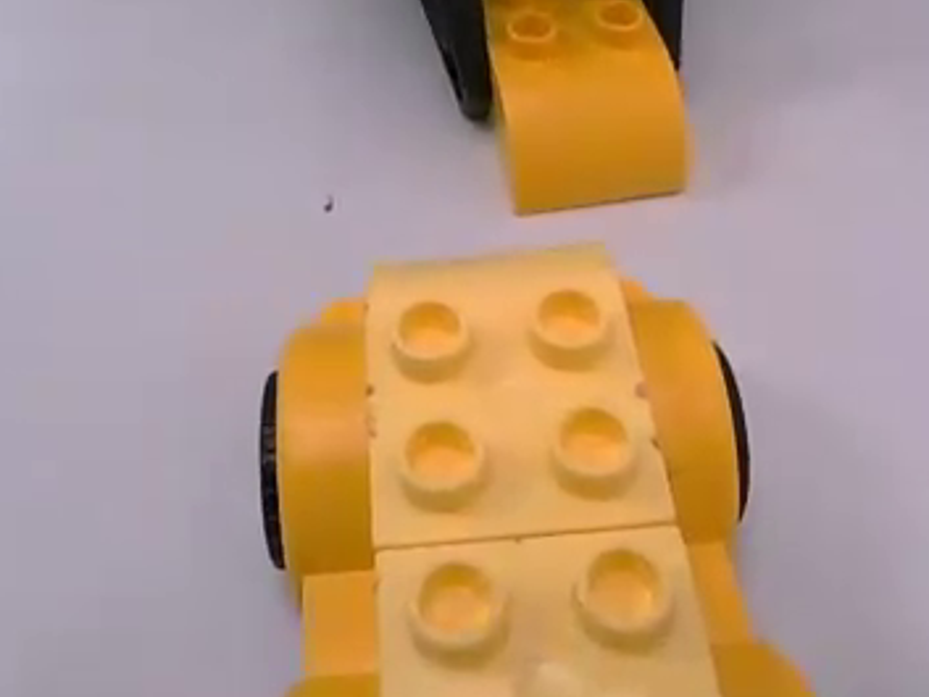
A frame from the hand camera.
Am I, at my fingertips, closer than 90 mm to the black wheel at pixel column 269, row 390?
yes
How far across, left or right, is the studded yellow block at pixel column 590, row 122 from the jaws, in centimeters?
Probably 2.5 cm right.
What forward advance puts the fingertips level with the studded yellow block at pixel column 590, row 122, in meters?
Around 0.102 m to go.
